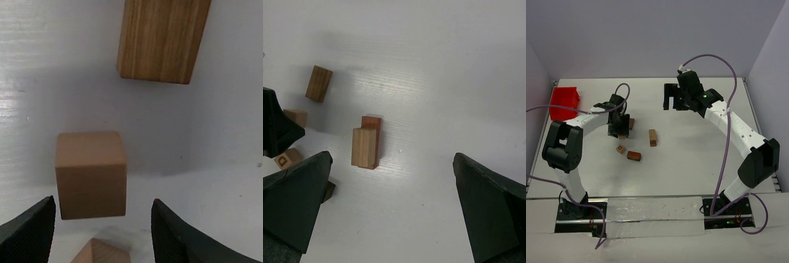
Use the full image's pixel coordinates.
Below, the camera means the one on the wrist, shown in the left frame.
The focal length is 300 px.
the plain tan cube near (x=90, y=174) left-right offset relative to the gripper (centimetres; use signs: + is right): -0.3
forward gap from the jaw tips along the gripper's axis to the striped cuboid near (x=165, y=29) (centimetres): 2.9
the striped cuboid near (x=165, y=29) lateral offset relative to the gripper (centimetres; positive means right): +2.5
